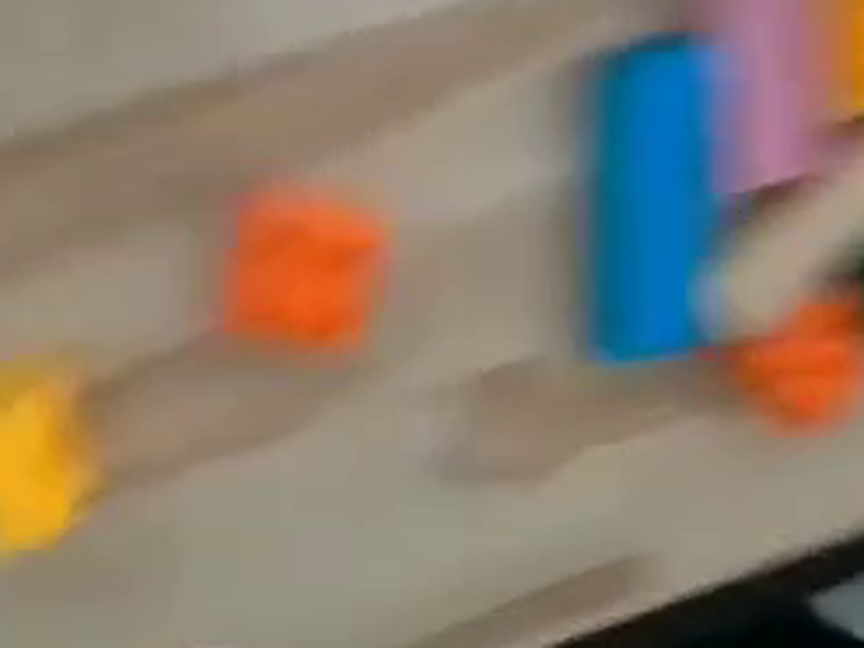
Would a person carrying the orange cube at 302,264 over to the yellow cube at 12,457 have to move it toward the right or the left side of the photo?
left
width of the orange cube at 302,264 more than 80 mm?
no
In the image, should the yellow cube at 12,457 move up or down to reach the orange cube at 302,264?
up
